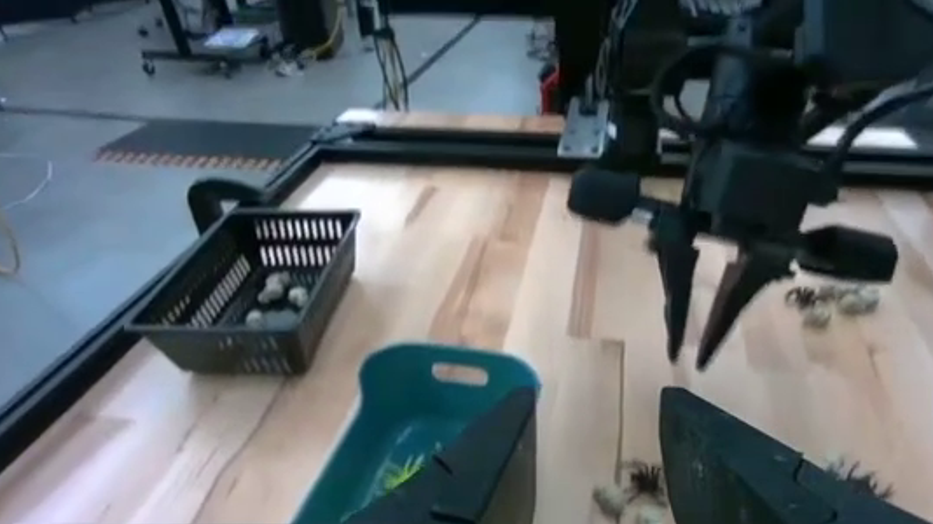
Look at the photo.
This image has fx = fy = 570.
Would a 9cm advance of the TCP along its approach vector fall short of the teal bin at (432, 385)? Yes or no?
yes
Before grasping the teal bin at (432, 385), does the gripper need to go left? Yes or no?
yes
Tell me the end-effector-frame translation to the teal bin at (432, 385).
left 8.0cm, then down 10.0cm, then forward 20.5cm
